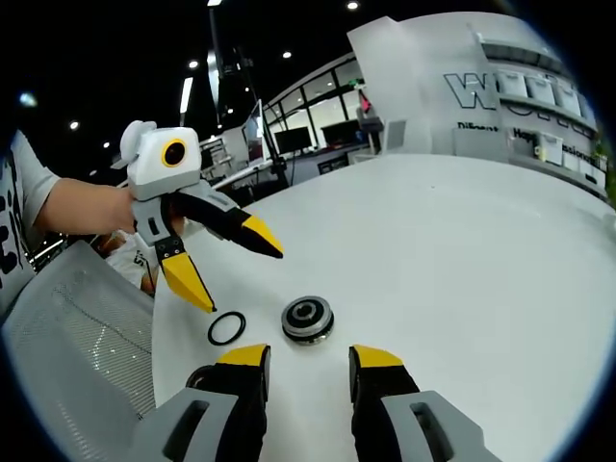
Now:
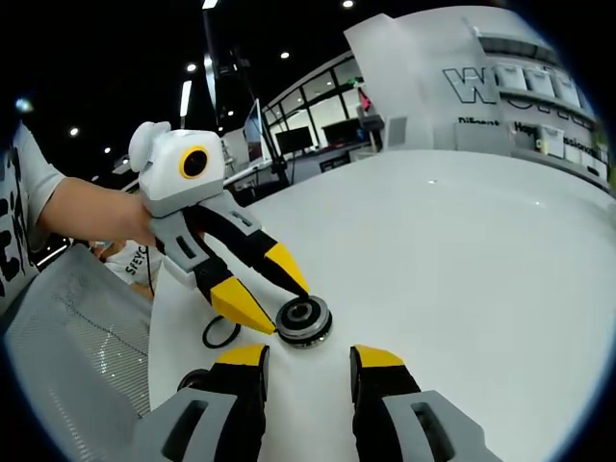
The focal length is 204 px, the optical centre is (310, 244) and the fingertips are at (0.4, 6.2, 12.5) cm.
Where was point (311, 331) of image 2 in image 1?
[314, 330]
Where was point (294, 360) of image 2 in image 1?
[297, 357]
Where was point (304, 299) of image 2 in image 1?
[309, 299]
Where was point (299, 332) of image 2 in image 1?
[303, 330]
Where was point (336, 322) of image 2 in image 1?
[337, 322]
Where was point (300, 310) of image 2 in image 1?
[305, 309]
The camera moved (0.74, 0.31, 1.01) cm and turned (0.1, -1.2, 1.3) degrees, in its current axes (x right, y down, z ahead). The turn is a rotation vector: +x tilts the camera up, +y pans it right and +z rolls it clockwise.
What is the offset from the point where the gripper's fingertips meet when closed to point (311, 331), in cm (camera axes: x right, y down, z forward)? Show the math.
In image 1: (314, 330)
Lens distortion: small
Corrected for the turn = (314, 330) rotated by (-0.1, 1.2, -1.3) degrees = (320, 330)
Parallax in x = 320 − 311 = 9 px, too small to triangulate
Depth ≈ 13.0 cm
Right of the camera ≈ 0.1 cm
Down from the camera ≈ 6.0 cm
Offset = (right, down, depth) − fingertips = (0.1, 6.0, 13.0) − (0.4, 6.2, 12.5) = (-0.3, -0.2, 0.5) cm
Between the fingers? yes
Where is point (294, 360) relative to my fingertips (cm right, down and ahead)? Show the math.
In image 1: (297, 357)
Lens distortion: too large to triangulate
Depth ≈ 13.1 cm
Right of the camera ≈ -1.2 cm
Down from the camera ≈ 8.4 cm
Offset = (right, down, depth) − fingertips = (-1.2, 8.4, 13.1) − (0.4, 6.2, 12.5) = (-1.6, 2.2, 0.6) cm
Between the fingers? no
